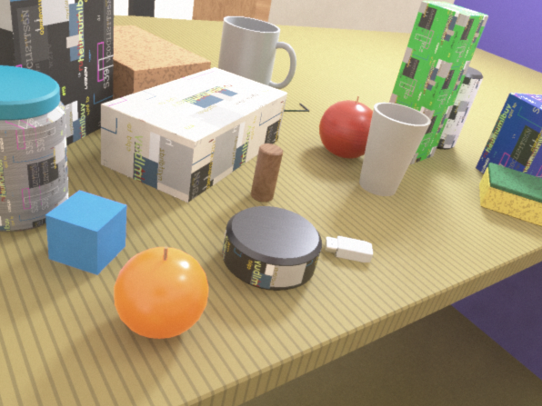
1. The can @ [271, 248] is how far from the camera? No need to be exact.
Roughly 399 millimeters from the viewpoint.
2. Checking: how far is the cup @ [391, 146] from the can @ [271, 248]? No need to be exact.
roughly 227 millimeters
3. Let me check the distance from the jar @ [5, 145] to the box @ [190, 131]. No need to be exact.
165 millimeters
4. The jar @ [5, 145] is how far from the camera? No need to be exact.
I'd estimate 367 millimeters.
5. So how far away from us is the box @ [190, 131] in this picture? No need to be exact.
Roughly 479 millimeters from the viewpoint.
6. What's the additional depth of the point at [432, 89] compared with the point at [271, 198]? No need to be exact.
I'd say 108 millimeters.
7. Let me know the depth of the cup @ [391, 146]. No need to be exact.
549 millimeters, roughly.
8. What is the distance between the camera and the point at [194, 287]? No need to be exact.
I'd say 324 millimeters.
